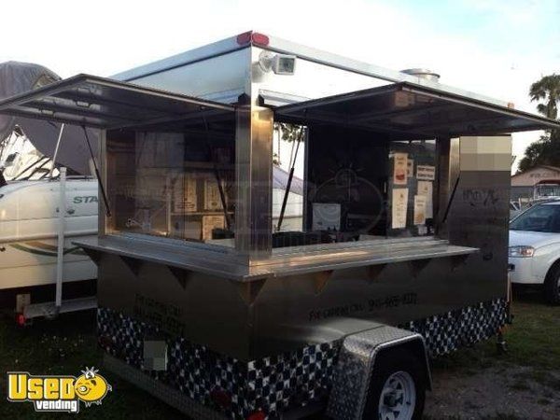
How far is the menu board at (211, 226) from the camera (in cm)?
395.1
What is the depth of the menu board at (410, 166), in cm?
470.7
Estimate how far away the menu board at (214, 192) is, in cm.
404.7
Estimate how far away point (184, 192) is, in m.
4.242
